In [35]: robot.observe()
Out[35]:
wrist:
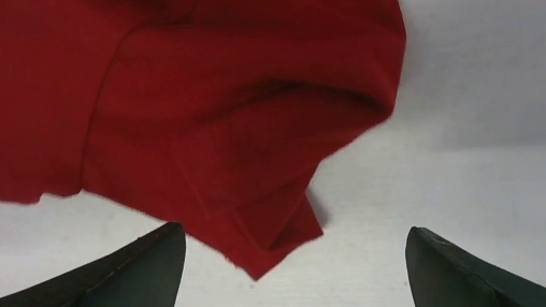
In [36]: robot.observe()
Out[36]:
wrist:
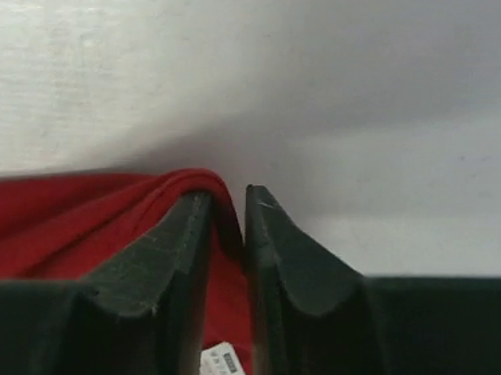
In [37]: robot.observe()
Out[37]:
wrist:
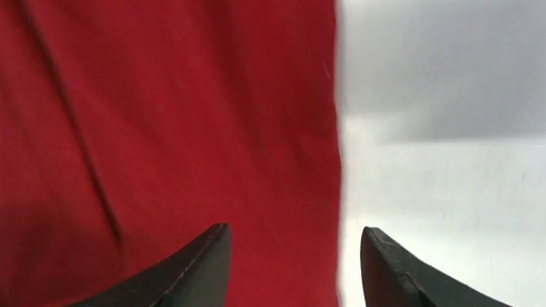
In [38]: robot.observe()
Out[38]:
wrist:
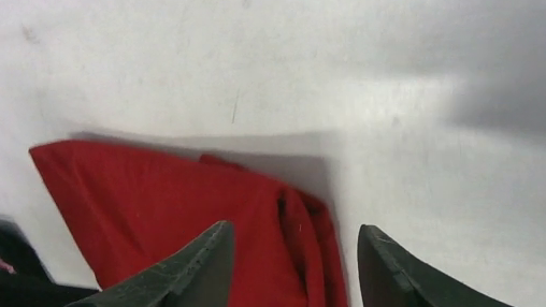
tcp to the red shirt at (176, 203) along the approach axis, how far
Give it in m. 0.078m more.
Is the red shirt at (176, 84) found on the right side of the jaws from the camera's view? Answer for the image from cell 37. No
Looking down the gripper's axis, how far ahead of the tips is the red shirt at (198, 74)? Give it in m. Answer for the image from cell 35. About 0.060m.
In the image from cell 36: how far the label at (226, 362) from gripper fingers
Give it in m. Something like 0.093m.
